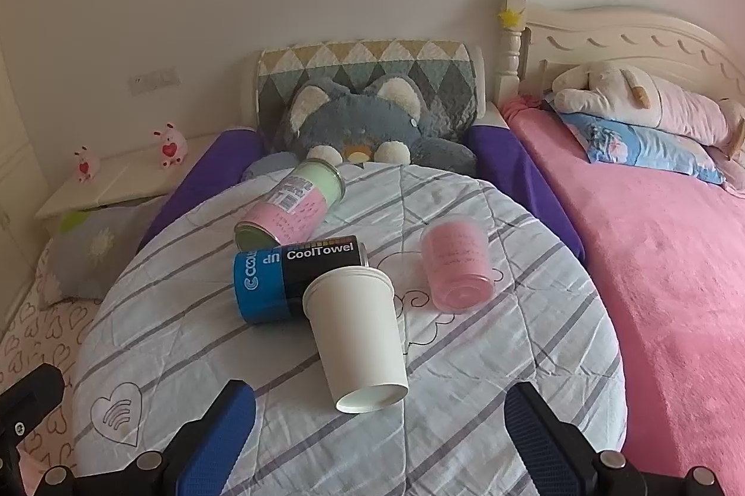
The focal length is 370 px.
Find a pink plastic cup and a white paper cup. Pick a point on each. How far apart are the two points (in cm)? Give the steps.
Pink plastic cup: pixel (455, 246), depth ≈ 30.6 cm
White paper cup: pixel (350, 302), depth ≈ 26.2 cm
Offset across the image ≈ 9.8 cm
Depth offset = 30.6 - 26.2 = 4.4 cm
Straight-line distance = sqrt(offset across the image^2 + depth offset^2) = sqrt(9.8^2 + 4.4^2) = 10.7 cm
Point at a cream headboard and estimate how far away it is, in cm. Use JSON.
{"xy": [540, 44], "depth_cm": 93.2}
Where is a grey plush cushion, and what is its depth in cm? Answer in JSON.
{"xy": [93, 246], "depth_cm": 90.5}
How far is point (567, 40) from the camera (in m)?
0.898
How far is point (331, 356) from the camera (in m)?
0.251
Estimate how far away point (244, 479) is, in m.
0.227
